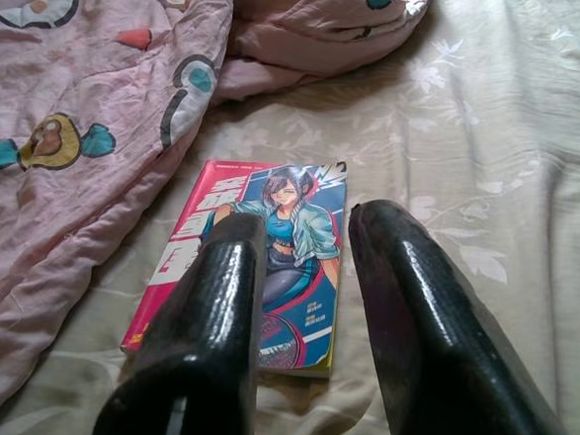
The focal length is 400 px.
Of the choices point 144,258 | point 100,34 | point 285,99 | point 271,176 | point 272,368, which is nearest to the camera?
point 272,368

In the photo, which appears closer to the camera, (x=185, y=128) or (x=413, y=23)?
(x=185, y=128)

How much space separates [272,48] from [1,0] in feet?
1.758

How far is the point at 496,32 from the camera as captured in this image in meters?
0.566

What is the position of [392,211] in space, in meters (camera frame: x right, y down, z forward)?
(0.023, -0.001, 0.088)

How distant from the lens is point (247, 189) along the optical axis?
37.3cm

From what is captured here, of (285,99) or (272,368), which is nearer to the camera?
(272,368)

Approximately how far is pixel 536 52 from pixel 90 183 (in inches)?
22.52

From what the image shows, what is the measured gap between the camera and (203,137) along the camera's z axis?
44.6 cm

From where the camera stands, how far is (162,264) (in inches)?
12.58

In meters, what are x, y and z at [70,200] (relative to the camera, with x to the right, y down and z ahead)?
(-0.190, -0.015, 0.345)

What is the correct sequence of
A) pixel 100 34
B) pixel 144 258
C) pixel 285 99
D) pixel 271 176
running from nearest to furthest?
1. pixel 144 258
2. pixel 271 176
3. pixel 285 99
4. pixel 100 34

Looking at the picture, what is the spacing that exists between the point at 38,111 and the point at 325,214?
13.33 inches

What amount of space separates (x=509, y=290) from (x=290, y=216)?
0.591ft

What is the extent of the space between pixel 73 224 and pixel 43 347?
93 mm

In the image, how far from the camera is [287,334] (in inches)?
10.48

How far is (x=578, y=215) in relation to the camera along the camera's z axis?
1.082 feet

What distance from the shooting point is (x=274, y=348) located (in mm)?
261

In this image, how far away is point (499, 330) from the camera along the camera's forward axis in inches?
2.52

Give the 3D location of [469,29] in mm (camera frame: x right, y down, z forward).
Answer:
(269, -282, 577)

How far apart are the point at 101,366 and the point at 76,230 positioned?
10.7cm

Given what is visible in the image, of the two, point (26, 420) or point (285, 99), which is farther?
point (285, 99)

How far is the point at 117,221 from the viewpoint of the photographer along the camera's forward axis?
33.1 cm
